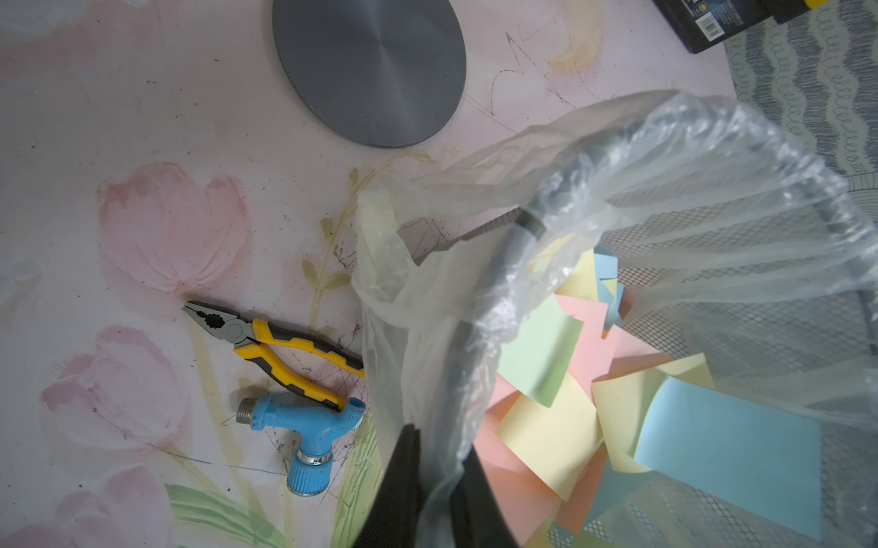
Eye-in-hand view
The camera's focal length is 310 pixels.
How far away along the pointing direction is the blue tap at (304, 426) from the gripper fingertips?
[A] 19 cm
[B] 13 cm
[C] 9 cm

B

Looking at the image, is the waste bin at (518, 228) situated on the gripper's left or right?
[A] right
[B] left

A

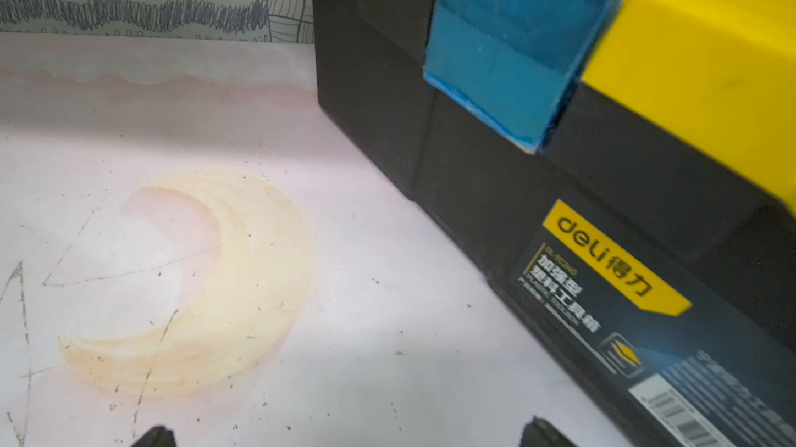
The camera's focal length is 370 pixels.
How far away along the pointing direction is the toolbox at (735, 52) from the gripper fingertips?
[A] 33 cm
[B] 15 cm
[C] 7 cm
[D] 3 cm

D

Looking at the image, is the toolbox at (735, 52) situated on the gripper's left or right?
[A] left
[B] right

B

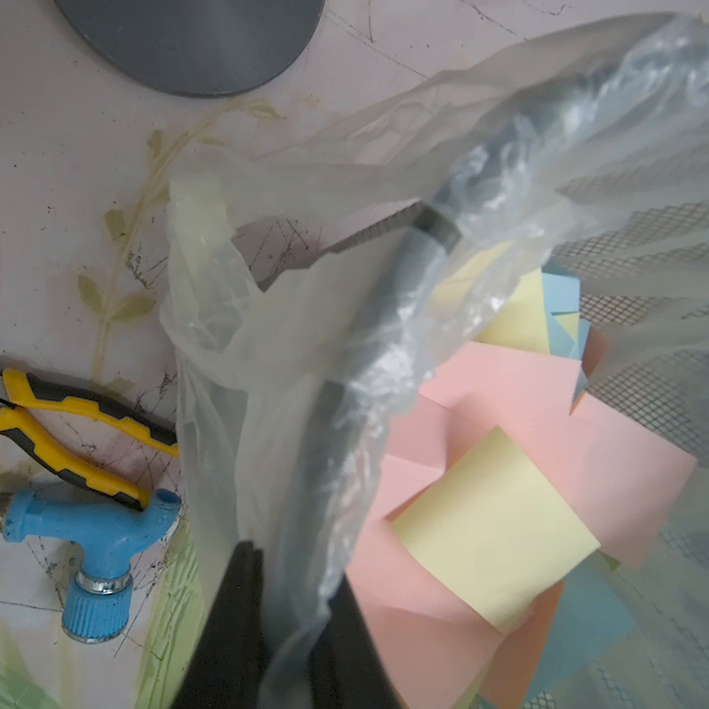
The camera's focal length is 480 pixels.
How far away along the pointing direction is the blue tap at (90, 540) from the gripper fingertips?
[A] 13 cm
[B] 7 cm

A

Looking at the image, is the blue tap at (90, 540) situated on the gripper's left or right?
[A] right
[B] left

B

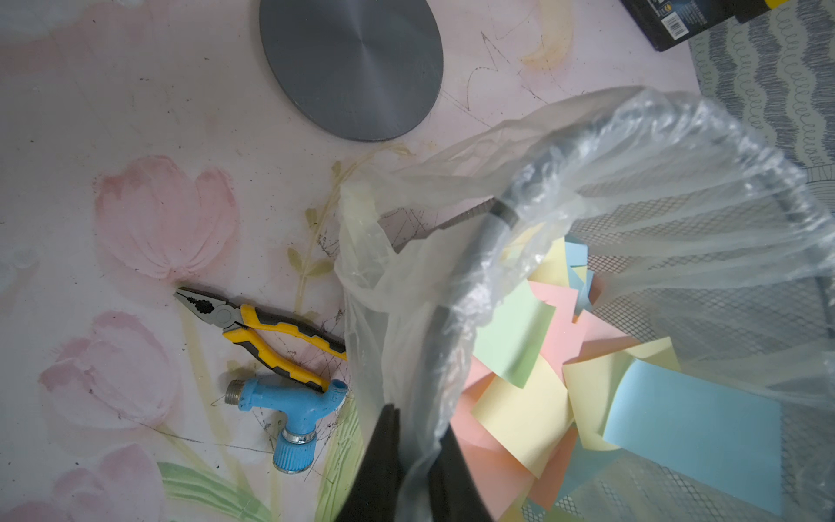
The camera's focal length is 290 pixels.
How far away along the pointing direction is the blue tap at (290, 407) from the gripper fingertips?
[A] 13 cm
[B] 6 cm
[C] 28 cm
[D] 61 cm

A

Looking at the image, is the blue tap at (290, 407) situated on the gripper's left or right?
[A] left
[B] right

A

